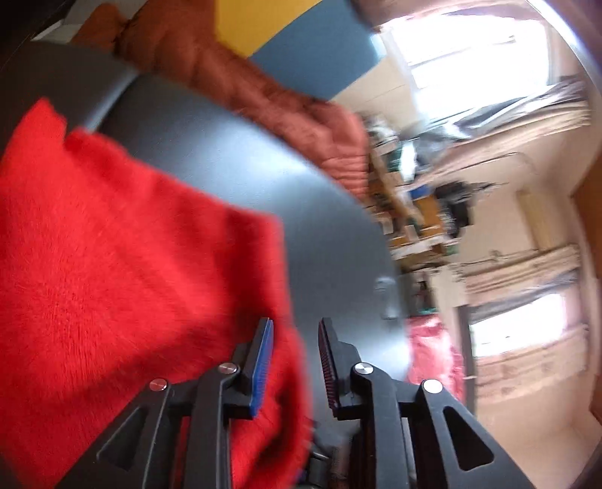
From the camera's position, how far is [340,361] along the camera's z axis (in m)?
0.09

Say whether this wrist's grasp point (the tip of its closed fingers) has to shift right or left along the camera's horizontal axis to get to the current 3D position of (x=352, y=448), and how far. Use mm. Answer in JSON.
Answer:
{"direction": "right", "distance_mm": 52}

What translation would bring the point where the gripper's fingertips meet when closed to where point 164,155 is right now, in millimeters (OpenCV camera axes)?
(-138, -147, 65)

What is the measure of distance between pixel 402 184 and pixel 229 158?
3.938ft

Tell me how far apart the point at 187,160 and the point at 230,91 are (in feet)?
0.88

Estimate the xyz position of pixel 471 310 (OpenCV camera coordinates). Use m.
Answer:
(2.185, 0.602, 2.243)

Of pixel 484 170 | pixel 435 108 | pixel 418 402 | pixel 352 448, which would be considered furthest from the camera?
pixel 484 170

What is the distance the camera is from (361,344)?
0.42 metres

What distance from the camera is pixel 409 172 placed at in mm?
1214

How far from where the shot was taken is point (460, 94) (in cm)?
88.4

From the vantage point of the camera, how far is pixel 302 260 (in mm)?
337

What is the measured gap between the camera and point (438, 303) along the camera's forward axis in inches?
98.60

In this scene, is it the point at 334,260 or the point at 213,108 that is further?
the point at 334,260

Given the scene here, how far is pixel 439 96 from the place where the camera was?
96.5 centimetres

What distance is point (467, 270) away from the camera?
2356mm

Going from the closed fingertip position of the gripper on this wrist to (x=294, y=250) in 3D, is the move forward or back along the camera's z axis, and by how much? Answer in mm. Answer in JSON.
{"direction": "forward", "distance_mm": 198}

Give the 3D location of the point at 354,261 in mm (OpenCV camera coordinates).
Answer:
(126, -1, 492)

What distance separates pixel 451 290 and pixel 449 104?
7.260ft

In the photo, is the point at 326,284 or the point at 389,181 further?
the point at 389,181

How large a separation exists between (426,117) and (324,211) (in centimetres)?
139.4

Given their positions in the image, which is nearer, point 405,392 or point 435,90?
point 405,392

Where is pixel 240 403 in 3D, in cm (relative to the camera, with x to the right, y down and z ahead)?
(-1.9, 4.7, 6.6)

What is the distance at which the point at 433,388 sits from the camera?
0.06 m

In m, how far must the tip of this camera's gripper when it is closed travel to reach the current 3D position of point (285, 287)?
0.16

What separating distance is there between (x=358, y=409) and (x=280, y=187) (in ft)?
1.07

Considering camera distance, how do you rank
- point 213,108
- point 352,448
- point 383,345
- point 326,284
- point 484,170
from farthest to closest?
point 484,170 > point 383,345 > point 326,284 > point 213,108 > point 352,448
